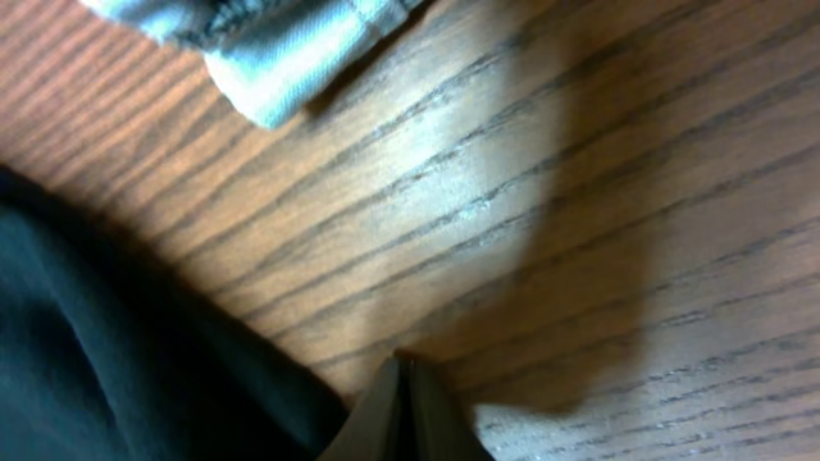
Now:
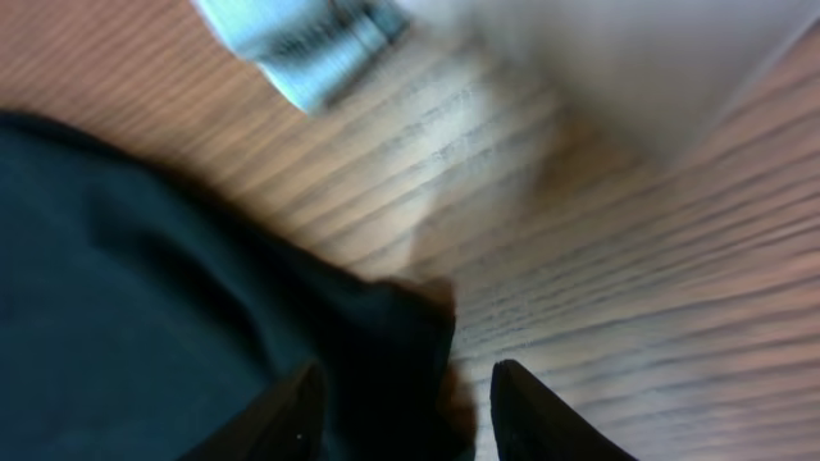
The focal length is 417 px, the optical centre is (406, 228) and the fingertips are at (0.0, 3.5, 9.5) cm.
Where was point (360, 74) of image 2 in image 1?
[357, 69]
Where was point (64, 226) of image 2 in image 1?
out of view
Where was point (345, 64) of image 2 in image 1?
[333, 52]
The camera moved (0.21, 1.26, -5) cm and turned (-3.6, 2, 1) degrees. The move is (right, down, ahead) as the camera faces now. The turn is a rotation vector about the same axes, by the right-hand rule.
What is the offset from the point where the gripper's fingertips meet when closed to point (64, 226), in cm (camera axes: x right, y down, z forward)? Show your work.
Same point in image 1: out of view, so can't triangulate
Estimated depth: about 17.0 cm
Right of the camera: about -14.1 cm
Down from the camera: about -0.1 cm
Offset = (right, down, depth) - fingertips = (-14.1, -0.1, 17.0) - (0.0, 3.5, 9.5) = (-14.1, -3.6, 7.5) cm
Between the fingers? no
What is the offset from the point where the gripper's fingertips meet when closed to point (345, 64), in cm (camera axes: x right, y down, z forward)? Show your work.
Same point in image 1: (333, 52)
Lens distortion: small
With the camera's turn undone = (333, 52) rotated by (3.6, -2, -1) degrees = (312, 20)
Parallax in y = 20 - 64 = -44 px
Pixels from centre = 20 - 228 = -208 px
Depth = (focal length * move down - pixels from centre * move ahead) / parallax = (417 * 1.26 - (-208) * (-5)) / (-44) = (525.42 - 1040) / (-44) = -514.58 / (-44) = 11.7 cm
Right of the camera = (x - centre x) * depth / focal length = (345 - 406) * 11.7 / 417 = -1.7 cm
Down from the camera = (y - centre y) * depth / focal length = (64 - 228) * 11.7 / 417 = -4.6 cm
Offset = (right, down, depth) - fingertips = (-1.7, -4.6, 11.7) - (0.0, 3.5, 9.5) = (-1.7, -8.1, 2.2) cm
Between the fingers? no
